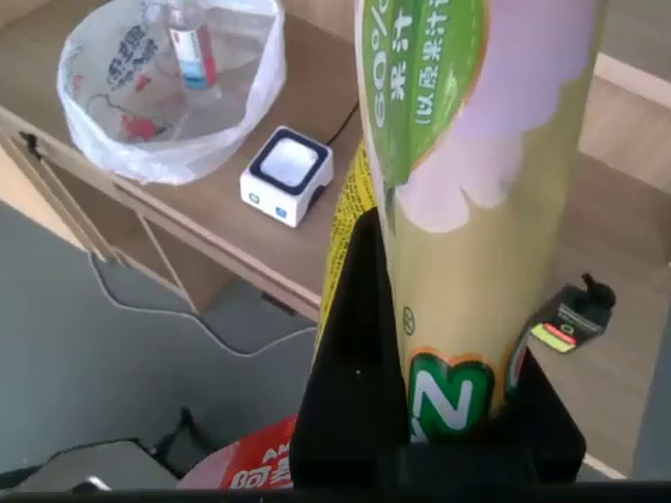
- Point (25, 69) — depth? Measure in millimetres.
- 792 millimeters
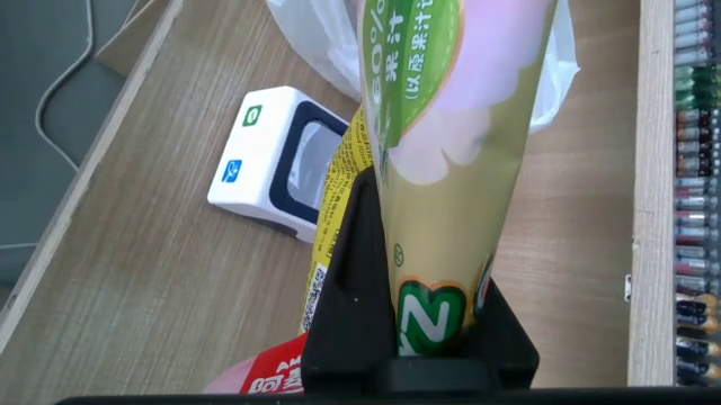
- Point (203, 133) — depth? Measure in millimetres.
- 271 millimeters
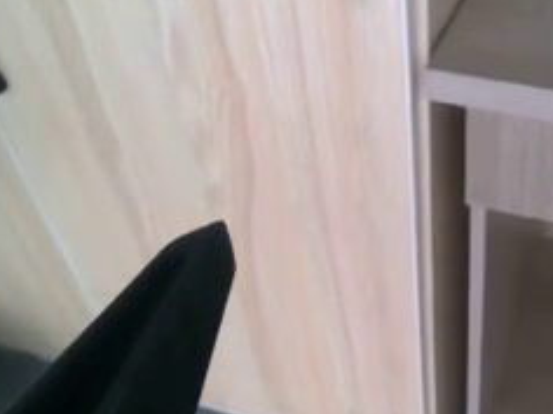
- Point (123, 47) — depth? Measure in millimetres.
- 693 millimeters
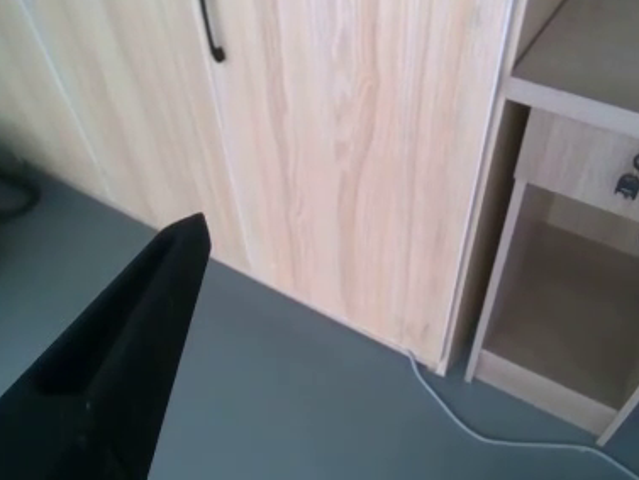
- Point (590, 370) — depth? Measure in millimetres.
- 945 millimeters
